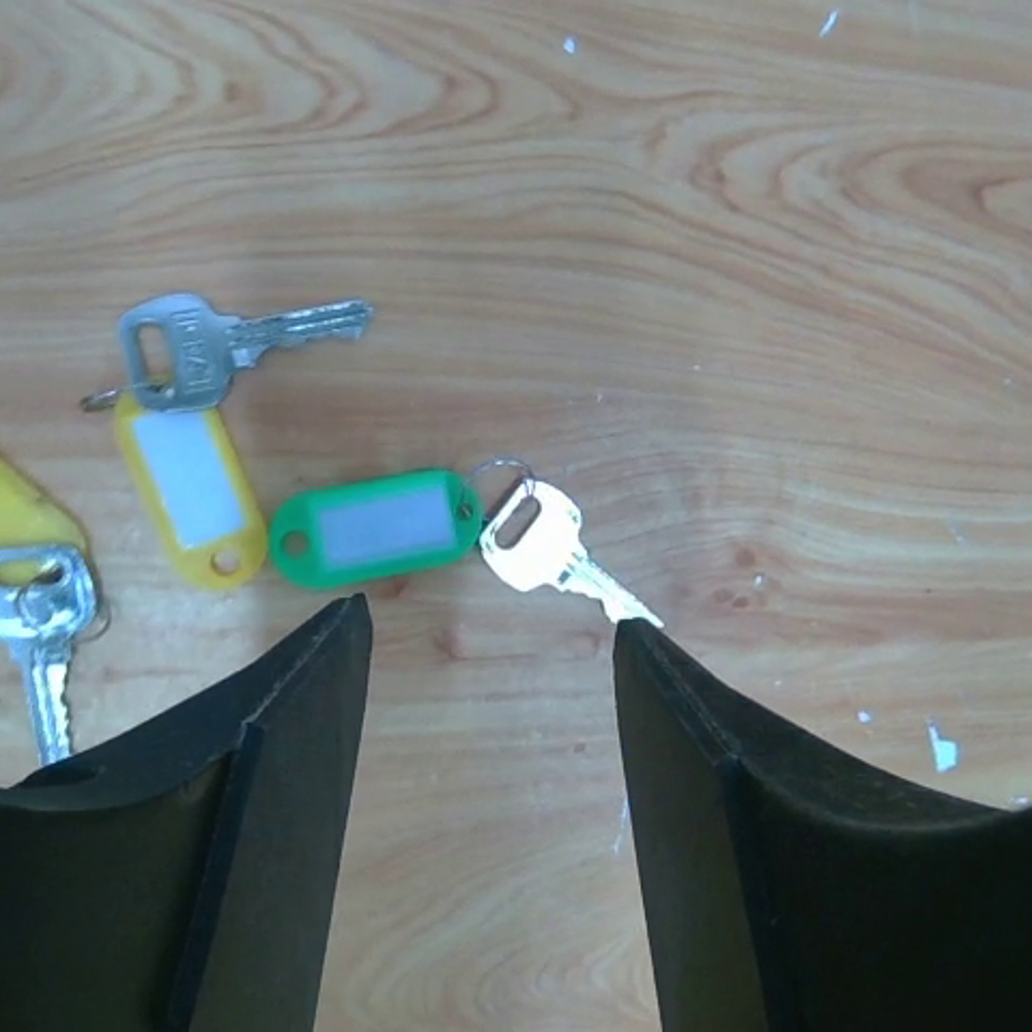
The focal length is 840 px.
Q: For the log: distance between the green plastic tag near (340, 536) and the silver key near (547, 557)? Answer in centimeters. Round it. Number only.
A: 5
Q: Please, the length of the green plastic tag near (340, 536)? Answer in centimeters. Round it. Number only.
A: 5
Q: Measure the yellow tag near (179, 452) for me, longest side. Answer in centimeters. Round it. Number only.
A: 4
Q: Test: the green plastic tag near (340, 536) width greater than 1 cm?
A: Yes.
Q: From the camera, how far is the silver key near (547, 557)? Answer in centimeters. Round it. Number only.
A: 20
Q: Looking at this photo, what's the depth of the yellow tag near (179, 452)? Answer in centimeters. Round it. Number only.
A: 18
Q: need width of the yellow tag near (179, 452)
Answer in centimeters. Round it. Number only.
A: 2
